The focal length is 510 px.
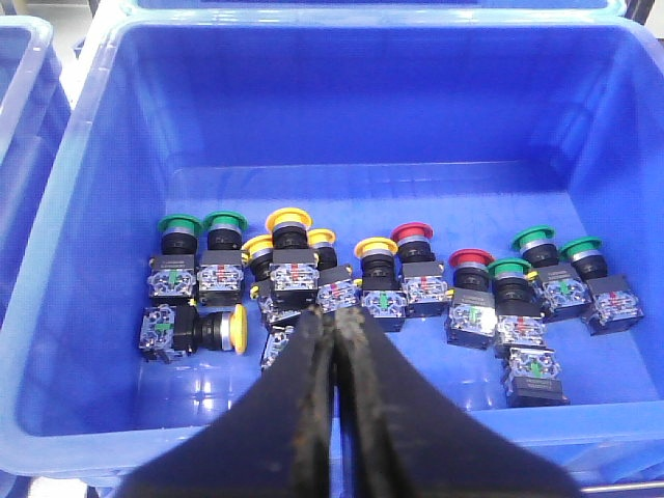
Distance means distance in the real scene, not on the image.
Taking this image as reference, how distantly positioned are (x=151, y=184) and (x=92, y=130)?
0.399 ft

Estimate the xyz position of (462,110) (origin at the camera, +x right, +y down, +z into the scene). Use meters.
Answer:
(0.120, -0.109, 0.476)

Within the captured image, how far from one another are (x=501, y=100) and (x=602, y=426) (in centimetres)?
31.9

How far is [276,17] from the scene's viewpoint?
400mm

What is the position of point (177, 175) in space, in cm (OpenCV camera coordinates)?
(-15.1, -5.1, 50.0)

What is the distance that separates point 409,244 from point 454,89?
0.144m

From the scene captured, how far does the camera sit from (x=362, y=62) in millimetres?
424

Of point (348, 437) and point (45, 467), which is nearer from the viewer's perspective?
point (348, 437)

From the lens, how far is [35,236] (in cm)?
26.7

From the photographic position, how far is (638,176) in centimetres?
41.5

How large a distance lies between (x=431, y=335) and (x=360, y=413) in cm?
35.4

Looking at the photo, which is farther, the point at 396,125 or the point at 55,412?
the point at 396,125

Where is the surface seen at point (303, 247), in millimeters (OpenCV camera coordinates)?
(-23, 16, 405)

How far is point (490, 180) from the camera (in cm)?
52.4

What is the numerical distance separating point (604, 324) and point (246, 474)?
16.62 inches

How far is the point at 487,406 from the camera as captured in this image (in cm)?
38.4

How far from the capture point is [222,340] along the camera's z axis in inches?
15.03

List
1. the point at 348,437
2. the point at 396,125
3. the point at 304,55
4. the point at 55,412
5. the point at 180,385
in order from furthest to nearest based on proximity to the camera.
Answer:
the point at 396,125, the point at 304,55, the point at 180,385, the point at 55,412, the point at 348,437

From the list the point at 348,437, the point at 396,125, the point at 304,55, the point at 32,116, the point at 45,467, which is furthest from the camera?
the point at 396,125

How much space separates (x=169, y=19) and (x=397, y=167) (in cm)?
25.3

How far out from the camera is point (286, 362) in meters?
0.086

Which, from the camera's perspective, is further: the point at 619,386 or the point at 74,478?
the point at 619,386

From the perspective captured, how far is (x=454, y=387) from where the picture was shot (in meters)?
0.393
